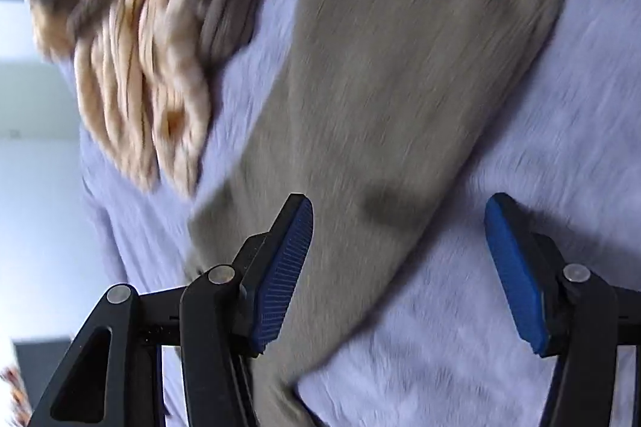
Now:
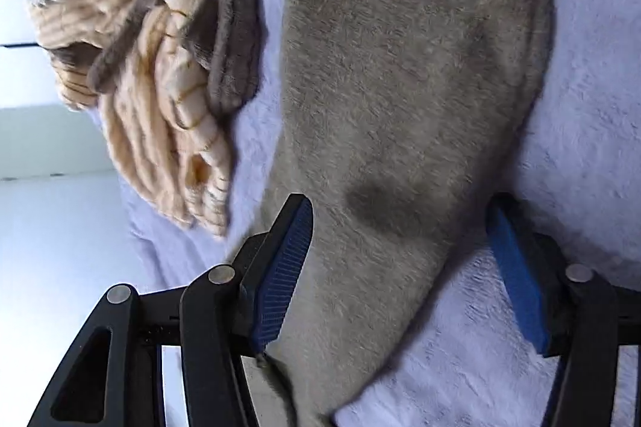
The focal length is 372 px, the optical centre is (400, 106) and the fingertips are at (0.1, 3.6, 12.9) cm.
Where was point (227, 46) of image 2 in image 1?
out of view
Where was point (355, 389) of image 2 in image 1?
[328, 349]
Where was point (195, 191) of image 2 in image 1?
[168, 144]
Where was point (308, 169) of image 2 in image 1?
[307, 108]
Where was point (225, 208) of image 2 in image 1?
[197, 162]
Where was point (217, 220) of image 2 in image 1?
[186, 176]
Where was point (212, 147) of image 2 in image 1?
[195, 96]
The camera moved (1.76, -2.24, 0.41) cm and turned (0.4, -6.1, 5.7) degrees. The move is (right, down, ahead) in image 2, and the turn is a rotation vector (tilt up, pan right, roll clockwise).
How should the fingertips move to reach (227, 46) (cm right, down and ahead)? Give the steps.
In image 1: out of view, so can't triangulate
Estimated depth ≈ 21.6 cm
Right of the camera ≈ -11.0 cm
Down from the camera ≈ -3.9 cm
Offset = (right, down, depth) - fingertips = (-11.0, -3.9, 21.6) - (0.1, 3.6, 12.9) = (-11.1, -7.5, 8.7) cm
Between the fingers? no
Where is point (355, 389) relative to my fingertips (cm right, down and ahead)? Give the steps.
In image 1: (328, 349)
Lens distortion: large, but it mostly cancels out here
Without the rotation = (328, 349) rotated by (-0.4, 6.1, -5.7) degrees = (392, 354)
Parallax in x = 392 - 355 = 37 px
Pixels from centre = 392 - 400 = -8 px
Depth = (focal length * move right - pixels from centre * move ahead) / parallax = (372 * 1.76 - (-8) * 0.41) / 37 = (654.72 - (-3.28)) / 37 = 658 / 37 = 17.8 cm
Right of the camera ≈ -2.7 cm
Down from the camera ≈ 17.3 cm
Offset = (right, down, depth) - fingertips = (-2.7, 17.3, 17.8) - (0.1, 3.6, 12.9) = (-2.8, 13.7, 4.9) cm
Between the fingers? no
